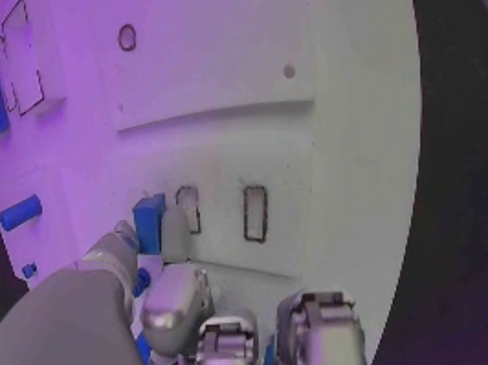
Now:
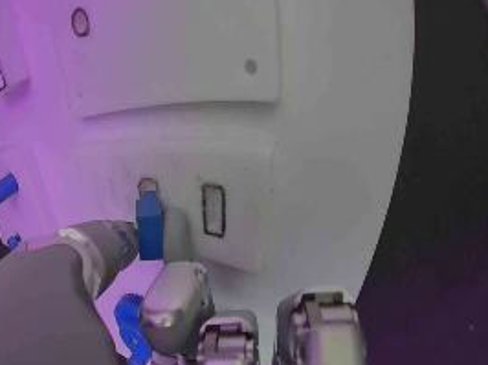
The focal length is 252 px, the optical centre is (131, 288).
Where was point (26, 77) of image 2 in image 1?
[62, 96]
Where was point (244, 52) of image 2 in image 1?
[283, 58]
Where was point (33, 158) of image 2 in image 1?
[61, 180]
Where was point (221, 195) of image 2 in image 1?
[263, 196]
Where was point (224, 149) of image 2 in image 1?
[266, 150]
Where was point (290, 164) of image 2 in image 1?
[326, 161]
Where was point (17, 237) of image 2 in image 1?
[33, 266]
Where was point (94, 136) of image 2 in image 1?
[130, 151]
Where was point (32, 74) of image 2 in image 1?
[68, 94]
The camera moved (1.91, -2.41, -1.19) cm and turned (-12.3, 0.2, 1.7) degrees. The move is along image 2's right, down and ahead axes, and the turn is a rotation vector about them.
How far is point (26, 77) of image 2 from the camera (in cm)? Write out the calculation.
In image 1: (62, 96)
Lens distortion: too large to triangulate
Estimated depth ≈ 14.2 cm
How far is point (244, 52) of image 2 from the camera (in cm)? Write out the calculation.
In image 1: (283, 58)
Lens distortion: too large to triangulate
Estimated depth ≈ 7.0 cm
